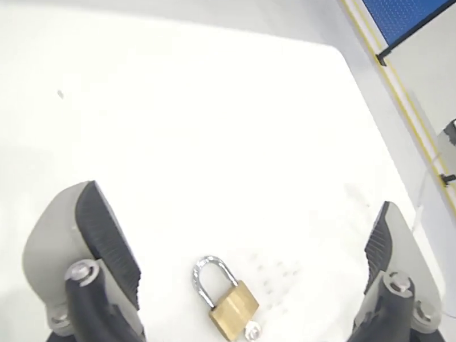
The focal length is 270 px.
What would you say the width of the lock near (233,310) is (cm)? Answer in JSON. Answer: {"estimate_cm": 4.2}
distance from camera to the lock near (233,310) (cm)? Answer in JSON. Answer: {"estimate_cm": 24.9}
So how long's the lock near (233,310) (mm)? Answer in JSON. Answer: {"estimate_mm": 96}
